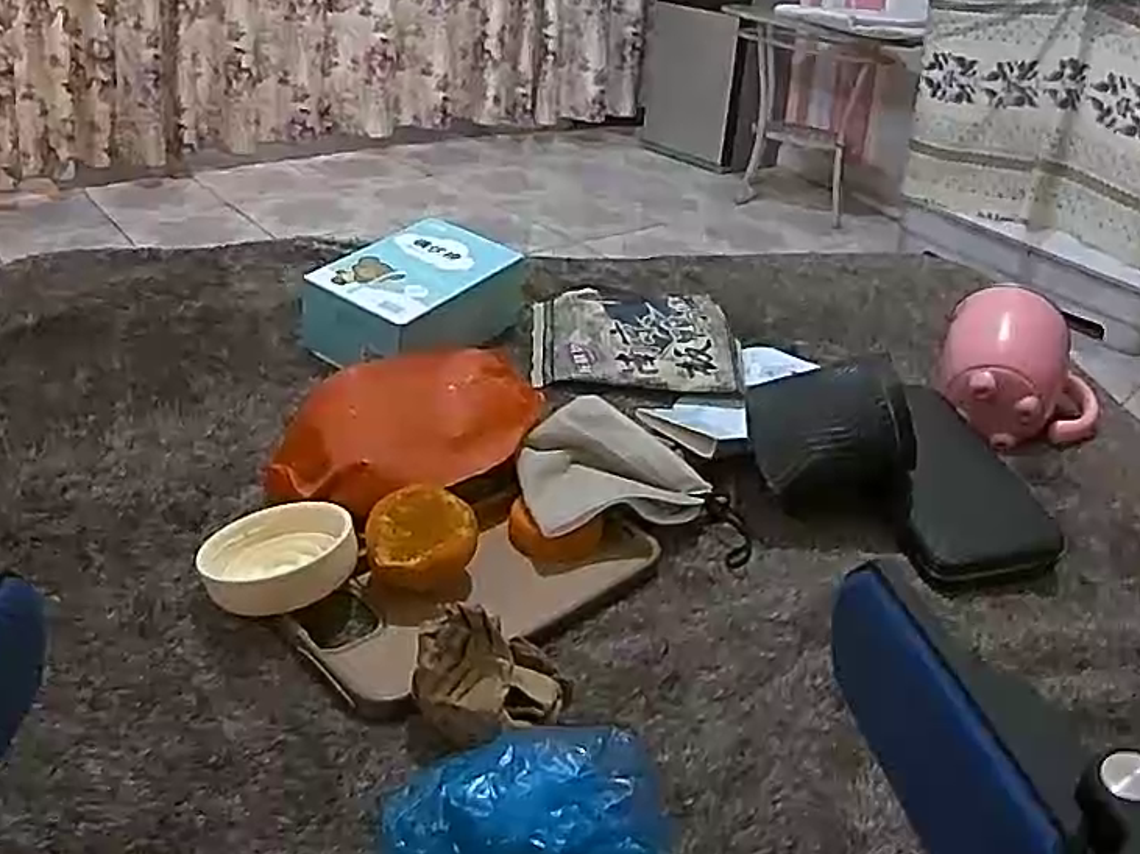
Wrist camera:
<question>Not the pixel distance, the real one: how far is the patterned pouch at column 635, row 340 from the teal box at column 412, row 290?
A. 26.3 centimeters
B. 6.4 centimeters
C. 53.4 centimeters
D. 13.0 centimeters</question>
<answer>D.</answer>
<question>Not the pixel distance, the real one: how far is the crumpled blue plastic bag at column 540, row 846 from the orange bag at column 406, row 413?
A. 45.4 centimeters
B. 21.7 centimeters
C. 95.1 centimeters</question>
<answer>B.</answer>
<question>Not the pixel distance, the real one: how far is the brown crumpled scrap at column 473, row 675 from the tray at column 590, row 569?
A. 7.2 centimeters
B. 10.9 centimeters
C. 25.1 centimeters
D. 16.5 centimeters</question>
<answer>B.</answer>
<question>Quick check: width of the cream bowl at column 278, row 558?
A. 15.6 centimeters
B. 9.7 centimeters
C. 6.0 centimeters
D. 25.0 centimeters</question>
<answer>C.</answer>
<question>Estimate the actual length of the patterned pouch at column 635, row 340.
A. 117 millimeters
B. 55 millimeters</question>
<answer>A.</answer>
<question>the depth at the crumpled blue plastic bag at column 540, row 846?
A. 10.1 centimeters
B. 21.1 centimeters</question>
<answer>B.</answer>
